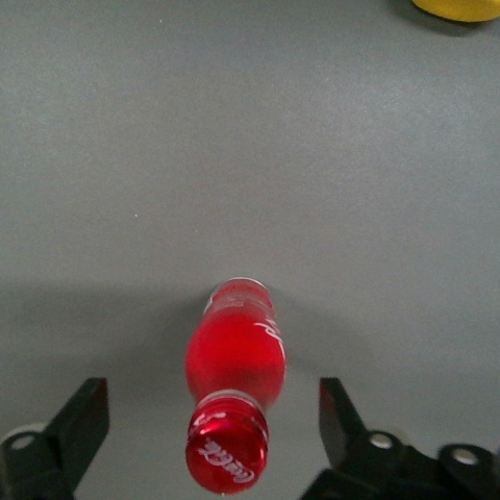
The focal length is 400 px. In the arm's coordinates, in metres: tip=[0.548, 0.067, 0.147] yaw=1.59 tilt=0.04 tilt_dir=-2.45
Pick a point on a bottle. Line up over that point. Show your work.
Bottle: pixel (234, 361)
Where the gripper would land: (208, 388)
Gap right in the image ≈ 0.010 m
Gap up in the image ≈ 0.003 m
Image right, in the arm's axes = (cos(yaw), sin(yaw)) = (cos(1.59), sin(1.59)) = (-0.019, 1.000)
Image up, in the arm's axes = (-sin(yaw), cos(yaw)) = (-1.000, -0.019)
Move = gap right * image right + gap up * image up = 0.010 * (-0.019, 1.000) + 0.003 * (-1.000, -0.019) = (-0.003, 0.010) m
Target = tip + move = (0.548, 0.067) + (-0.003, 0.010) = (0.545, 0.077) m
Length of the move = sqrt((-0.003)^2 + 0.010^2) = 0.010 m
Lined up before moving (within 0.02 m)? 0.010 < 0.02, so yes
